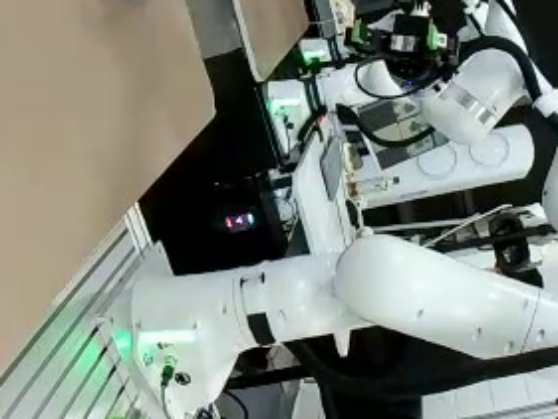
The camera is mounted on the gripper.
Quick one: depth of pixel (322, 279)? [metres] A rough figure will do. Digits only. 0.90
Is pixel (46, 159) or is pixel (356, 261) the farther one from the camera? pixel (356, 261)
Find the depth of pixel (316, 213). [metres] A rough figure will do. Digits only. 2.20
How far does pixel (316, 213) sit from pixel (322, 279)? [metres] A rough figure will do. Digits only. 1.30
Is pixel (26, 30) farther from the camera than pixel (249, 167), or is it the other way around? pixel (249, 167)
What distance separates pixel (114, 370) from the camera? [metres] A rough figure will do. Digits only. 0.88
